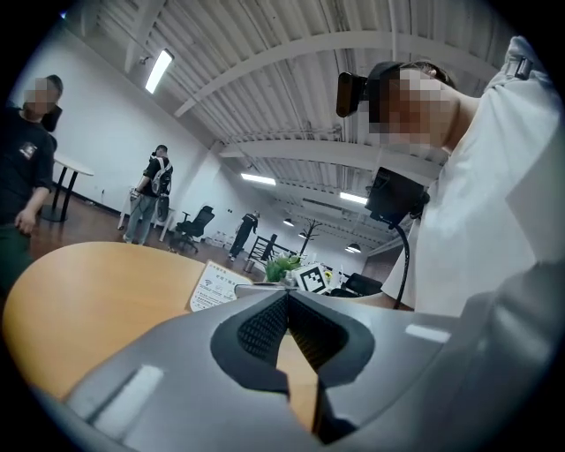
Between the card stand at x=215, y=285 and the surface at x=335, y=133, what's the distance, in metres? 2.77m
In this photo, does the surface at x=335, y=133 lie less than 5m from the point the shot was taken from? yes
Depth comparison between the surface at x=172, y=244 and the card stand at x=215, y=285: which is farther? the surface at x=172, y=244
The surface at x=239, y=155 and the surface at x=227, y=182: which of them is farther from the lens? the surface at x=227, y=182
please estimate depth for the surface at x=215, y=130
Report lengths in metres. 3.22m
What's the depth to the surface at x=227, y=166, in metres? 4.39m
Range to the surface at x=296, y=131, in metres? 2.40m
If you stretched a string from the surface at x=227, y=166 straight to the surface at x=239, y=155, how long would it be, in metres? 1.11m
